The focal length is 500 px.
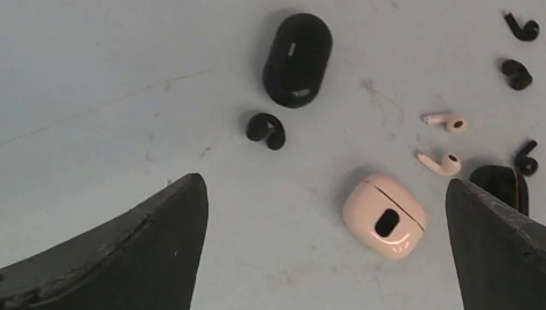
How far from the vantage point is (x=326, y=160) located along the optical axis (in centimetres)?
33.5

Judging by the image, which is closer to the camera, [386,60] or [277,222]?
[277,222]

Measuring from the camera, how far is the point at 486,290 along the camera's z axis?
0.108 m

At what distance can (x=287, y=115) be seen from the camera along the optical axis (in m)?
0.336

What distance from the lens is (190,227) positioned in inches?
5.80

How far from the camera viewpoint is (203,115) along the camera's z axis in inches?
12.81

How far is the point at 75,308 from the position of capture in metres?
0.083

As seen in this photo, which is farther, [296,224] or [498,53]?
[498,53]

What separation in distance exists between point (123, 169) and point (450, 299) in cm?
23.1

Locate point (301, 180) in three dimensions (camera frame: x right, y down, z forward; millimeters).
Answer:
(19, 16, 330)

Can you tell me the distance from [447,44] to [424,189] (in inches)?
4.60

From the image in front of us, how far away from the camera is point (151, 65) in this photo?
0.325 metres

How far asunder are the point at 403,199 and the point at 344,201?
0.040m

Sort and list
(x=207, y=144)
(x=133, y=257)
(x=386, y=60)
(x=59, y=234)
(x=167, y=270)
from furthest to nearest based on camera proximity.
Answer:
(x=386, y=60)
(x=207, y=144)
(x=59, y=234)
(x=167, y=270)
(x=133, y=257)

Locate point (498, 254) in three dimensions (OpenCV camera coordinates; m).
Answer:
(0.047, 0.021, 0.100)

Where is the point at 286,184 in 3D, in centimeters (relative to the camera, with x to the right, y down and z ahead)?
(1.0, 1.9, 32.7)

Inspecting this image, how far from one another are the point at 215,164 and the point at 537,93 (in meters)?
0.261

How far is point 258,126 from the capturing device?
318mm

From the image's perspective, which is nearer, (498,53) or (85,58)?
(85,58)

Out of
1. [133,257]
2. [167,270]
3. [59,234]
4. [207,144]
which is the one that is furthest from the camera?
[207,144]

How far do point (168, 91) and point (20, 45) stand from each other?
90 millimetres

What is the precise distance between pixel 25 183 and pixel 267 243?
0.144 meters

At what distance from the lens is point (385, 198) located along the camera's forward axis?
31.3 cm
